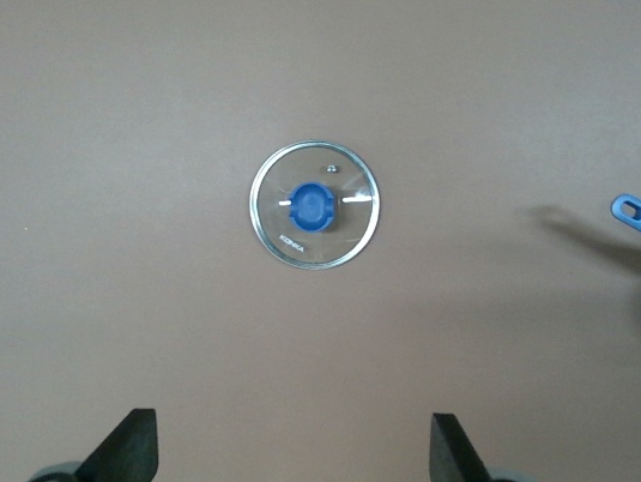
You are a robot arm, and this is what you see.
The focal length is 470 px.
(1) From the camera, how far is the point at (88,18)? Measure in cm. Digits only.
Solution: 62.6
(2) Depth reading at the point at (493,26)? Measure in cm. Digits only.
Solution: 60.0
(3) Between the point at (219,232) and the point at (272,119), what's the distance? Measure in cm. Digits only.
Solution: 16.7
